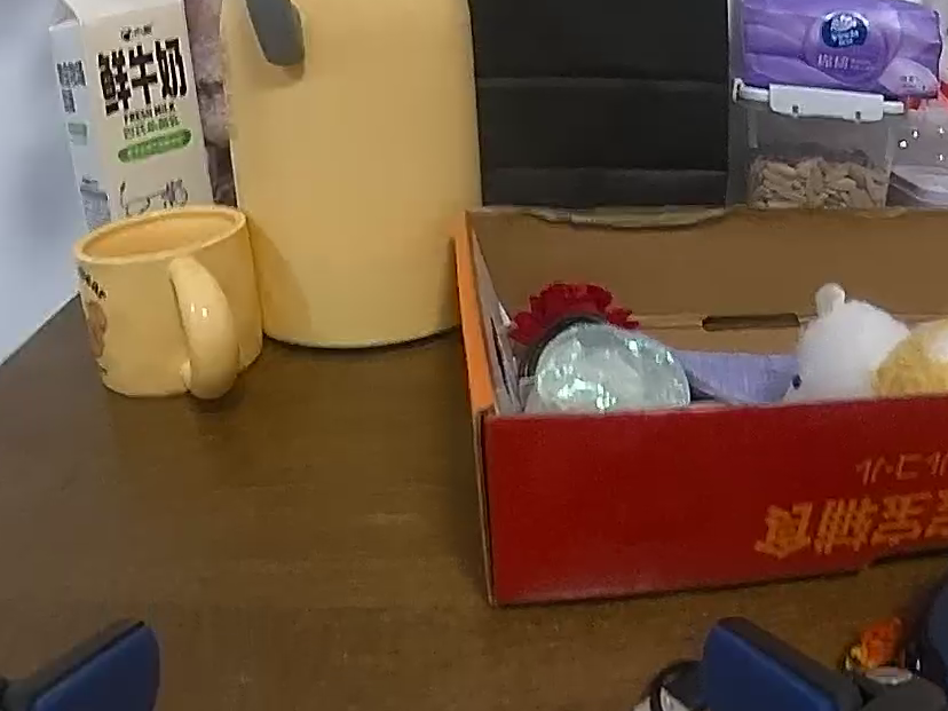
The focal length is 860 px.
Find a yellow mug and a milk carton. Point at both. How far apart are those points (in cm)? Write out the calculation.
Yellow mug: pixel (166, 305), depth ≈ 40.1 cm
Milk carton: pixel (126, 93), depth ≈ 47.9 cm
Difference in the image plane ≈ 15.7 cm
Depth difference = 47.9 - 40.1 = 7.8 cm
Distance = sqrt(difference in the image plane^2 + depth difference^2) = sqrt(15.7^2 + 7.8^2) = 17.5 cm
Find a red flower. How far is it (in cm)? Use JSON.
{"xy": [573, 301], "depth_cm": 40.9}
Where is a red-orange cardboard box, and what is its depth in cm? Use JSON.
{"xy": [842, 505], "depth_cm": 24.9}
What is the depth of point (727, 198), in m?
0.56
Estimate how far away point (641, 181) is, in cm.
54.7
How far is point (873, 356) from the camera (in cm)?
29.1
